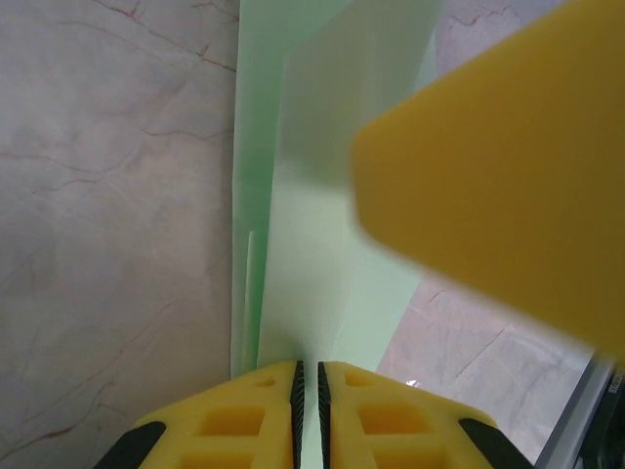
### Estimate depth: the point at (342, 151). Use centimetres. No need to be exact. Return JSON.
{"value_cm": 10}

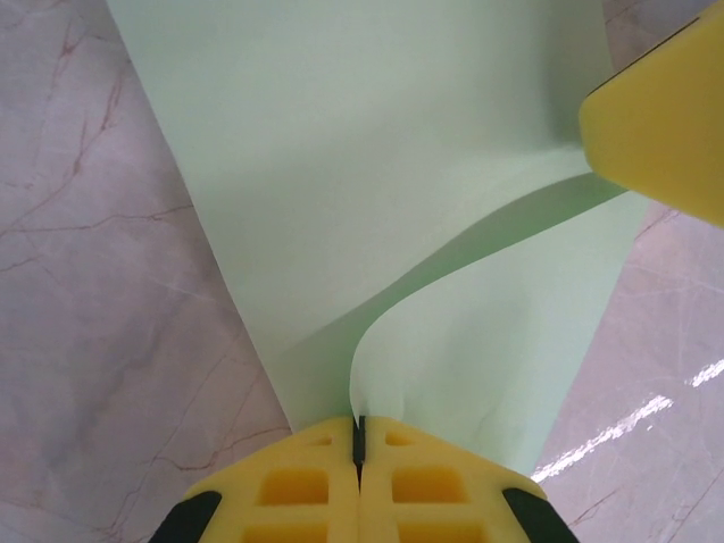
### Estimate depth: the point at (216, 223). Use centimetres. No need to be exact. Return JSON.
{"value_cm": 8}

